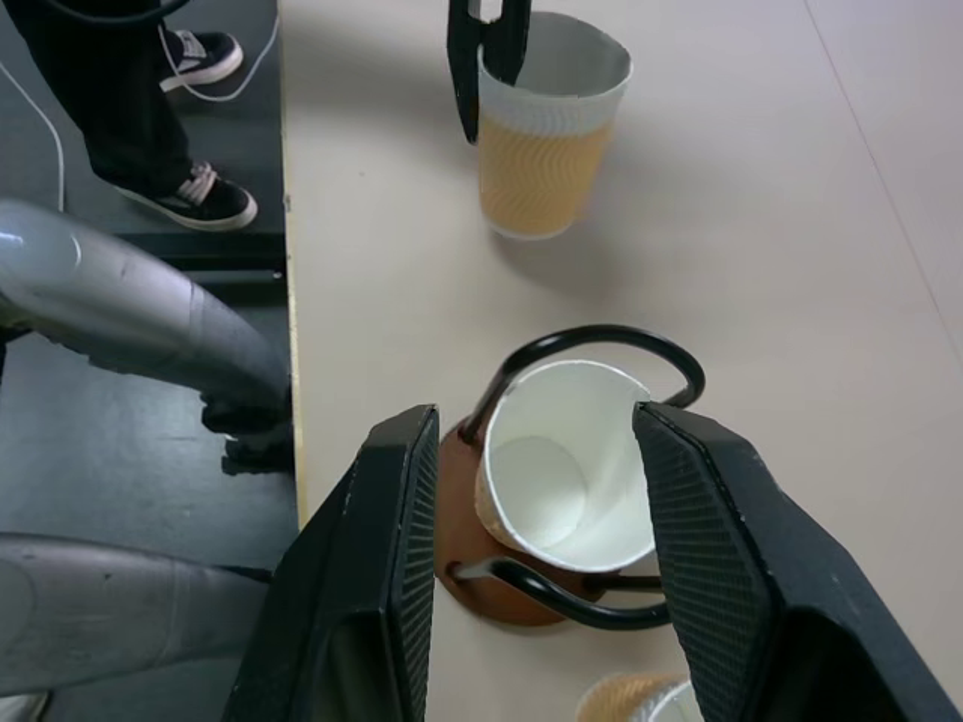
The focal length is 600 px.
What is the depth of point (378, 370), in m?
0.311
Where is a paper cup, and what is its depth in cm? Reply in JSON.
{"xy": [546, 124], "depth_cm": 26.0}
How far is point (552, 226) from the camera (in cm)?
31.3
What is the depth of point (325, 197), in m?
0.342
